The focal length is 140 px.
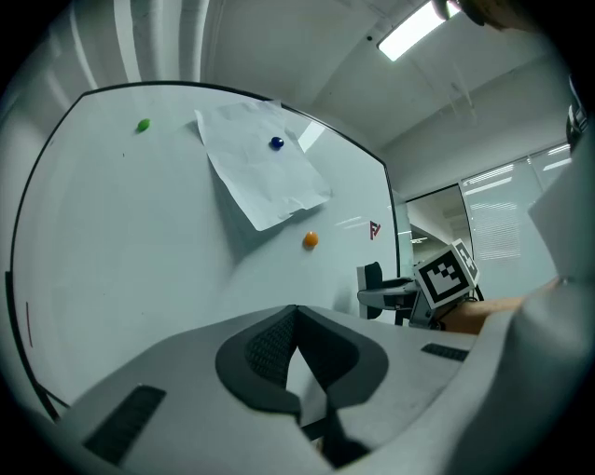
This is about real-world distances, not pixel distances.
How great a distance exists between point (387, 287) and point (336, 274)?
0.11 metres

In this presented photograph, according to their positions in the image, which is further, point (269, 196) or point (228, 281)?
point (269, 196)

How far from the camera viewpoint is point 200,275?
18.7 centimetres

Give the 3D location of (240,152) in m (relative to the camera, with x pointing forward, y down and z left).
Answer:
(0.241, -0.168, 0.113)

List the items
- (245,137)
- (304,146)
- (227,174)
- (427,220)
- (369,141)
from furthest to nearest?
(427,220)
(369,141)
(304,146)
(245,137)
(227,174)

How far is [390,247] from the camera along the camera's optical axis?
1.392ft

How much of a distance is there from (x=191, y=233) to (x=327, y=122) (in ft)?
7.93

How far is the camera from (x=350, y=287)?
314 millimetres

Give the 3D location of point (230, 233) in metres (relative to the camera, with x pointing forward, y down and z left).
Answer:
(0.218, -0.007, 0.109)

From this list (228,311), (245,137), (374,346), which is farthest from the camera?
(245,137)

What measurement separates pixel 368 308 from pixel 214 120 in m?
0.49

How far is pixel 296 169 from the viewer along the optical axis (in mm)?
292

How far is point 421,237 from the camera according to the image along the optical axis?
10.359ft

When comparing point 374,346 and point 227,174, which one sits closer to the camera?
point 374,346

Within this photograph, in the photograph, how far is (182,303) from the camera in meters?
0.17

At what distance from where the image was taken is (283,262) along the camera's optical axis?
0.25m

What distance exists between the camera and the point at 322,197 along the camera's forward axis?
29.5 centimetres

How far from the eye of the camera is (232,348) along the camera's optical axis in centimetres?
5.1

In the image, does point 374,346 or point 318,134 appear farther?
point 318,134

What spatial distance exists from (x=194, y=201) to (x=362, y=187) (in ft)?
1.42

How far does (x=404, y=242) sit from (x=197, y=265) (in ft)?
7.98

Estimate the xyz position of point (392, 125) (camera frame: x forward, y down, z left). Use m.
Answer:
(1.767, -1.940, -1.626)

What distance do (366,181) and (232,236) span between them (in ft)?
1.42
